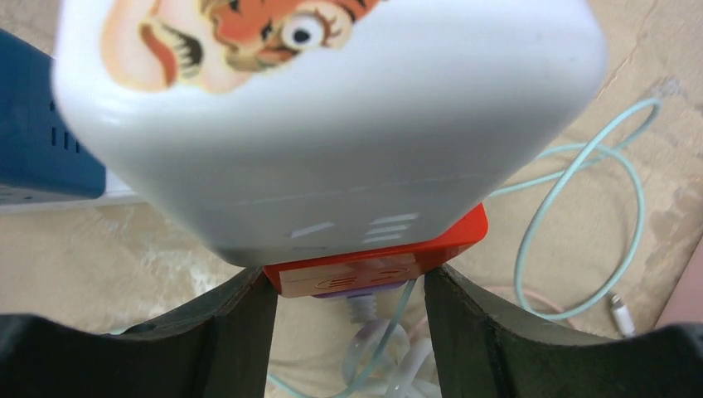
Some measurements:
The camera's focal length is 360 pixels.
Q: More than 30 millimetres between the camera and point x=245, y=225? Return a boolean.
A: True
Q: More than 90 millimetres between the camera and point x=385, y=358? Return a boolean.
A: True
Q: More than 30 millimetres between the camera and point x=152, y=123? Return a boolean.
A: True
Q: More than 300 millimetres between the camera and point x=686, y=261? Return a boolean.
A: False
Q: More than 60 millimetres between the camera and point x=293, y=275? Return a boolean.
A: True
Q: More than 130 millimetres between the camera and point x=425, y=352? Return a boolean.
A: True
